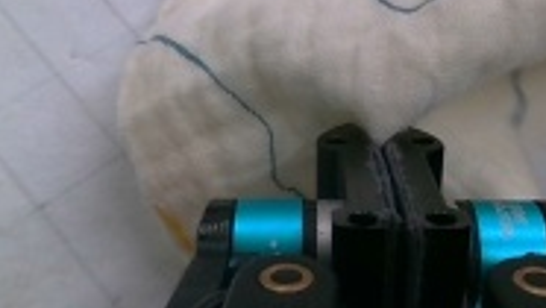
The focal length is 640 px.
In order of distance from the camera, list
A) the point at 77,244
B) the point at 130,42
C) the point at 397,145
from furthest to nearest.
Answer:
the point at 130,42
the point at 77,244
the point at 397,145

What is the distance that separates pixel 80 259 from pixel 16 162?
24 millimetres

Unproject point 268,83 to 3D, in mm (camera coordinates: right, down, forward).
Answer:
(-1, -12, 111)

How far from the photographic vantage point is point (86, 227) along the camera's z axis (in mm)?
126

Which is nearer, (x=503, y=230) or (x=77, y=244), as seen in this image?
(x=503, y=230)

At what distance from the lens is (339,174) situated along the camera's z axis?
95mm

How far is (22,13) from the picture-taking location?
0.476ft

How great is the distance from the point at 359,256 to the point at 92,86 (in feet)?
0.270

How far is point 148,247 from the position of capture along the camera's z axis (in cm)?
12.6

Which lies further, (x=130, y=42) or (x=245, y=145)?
(x=130, y=42)

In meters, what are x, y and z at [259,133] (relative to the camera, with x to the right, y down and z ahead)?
(-0.002, -0.004, 0.114)

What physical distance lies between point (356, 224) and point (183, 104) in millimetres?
44

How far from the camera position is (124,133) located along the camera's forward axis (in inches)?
4.70

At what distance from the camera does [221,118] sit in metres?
0.113

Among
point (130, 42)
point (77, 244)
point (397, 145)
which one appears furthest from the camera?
point (130, 42)

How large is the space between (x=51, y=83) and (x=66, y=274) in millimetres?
42

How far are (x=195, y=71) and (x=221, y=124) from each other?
0.010 metres

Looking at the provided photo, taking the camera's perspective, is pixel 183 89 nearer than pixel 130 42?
Yes

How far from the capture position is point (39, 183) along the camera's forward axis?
128mm

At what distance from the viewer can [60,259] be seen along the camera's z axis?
123 mm

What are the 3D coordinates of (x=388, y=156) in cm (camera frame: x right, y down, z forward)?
(1.8, 0.0, 10.1)

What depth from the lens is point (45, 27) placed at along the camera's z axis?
0.474ft

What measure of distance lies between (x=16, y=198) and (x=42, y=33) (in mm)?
39
